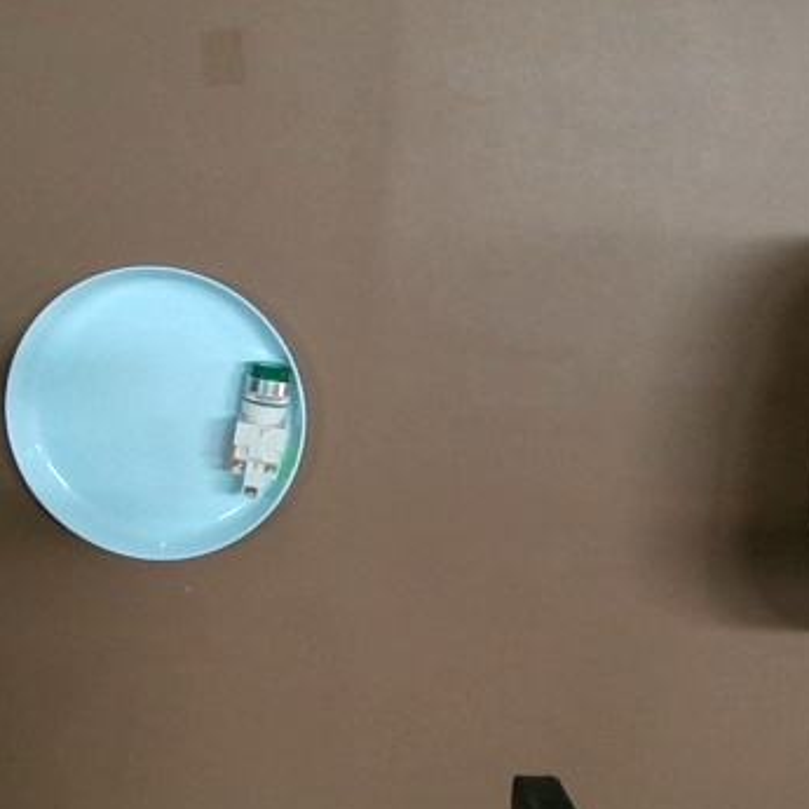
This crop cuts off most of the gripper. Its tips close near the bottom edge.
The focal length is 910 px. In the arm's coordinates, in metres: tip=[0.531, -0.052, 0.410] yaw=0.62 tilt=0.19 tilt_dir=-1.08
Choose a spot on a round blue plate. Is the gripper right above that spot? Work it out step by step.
Round blue plate: pixel (127, 371)
Where the gripper would land: (304, 373)
Gap right in the picture ~ -0.110 m
Gap up in the picture ~ 0.005 m
Picture right, in the arm's axes = (cos(yaw), sin(yaw)) = (cos(0.62), sin(0.62)) = (0.814, 0.581)
Picture up, in the arm's axes = (-sin(yaw), cos(yaw)) = (-0.581, 0.814)
Move = gap right * picture right + gap up * picture up = -0.110 * (0.814, 0.581) + 0.005 * (-0.581, 0.814) = (-0.092, -0.060) m
New position = tip + move = (0.531, -0.052) + (-0.092, -0.060) = (0.439, -0.112) m
Length of the move = sqrt((-0.092)**2 + (-0.060)**2) = 0.110 m
Lined up (within 0.02 m)? 0.110 >= 0.02, so no
